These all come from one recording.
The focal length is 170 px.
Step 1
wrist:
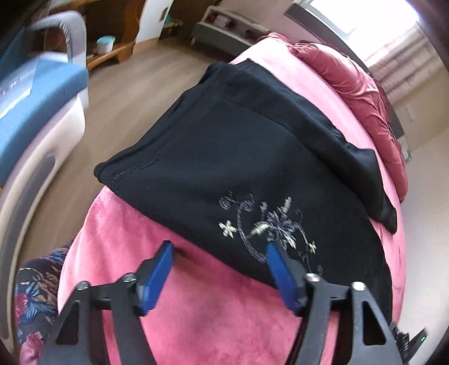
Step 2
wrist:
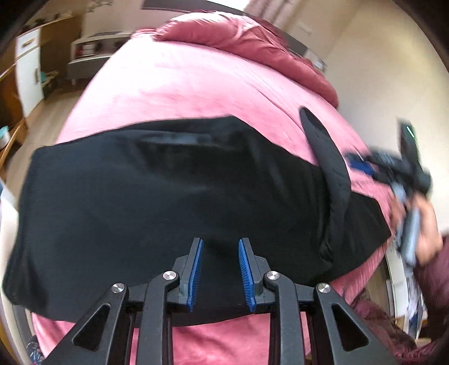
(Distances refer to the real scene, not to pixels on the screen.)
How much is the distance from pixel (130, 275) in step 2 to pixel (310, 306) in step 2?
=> 5.6 in
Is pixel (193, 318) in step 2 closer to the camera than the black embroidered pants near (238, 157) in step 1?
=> Yes
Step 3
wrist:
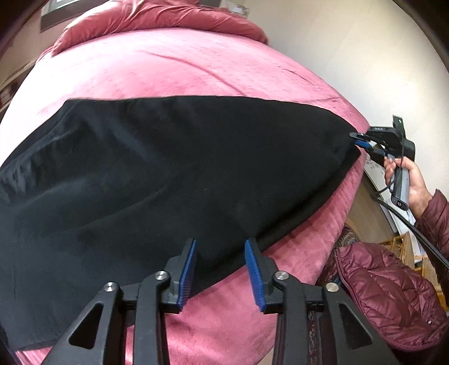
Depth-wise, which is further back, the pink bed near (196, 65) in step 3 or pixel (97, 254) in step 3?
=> The pink bed near (196, 65) in step 3
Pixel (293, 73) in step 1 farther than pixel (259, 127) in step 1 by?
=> 8.2 in
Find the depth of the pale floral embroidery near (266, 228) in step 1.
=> 6.3 in
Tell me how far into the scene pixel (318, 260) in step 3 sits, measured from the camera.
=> 7.5 in
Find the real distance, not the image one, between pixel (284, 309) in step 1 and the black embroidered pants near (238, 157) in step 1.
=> 6.7 in
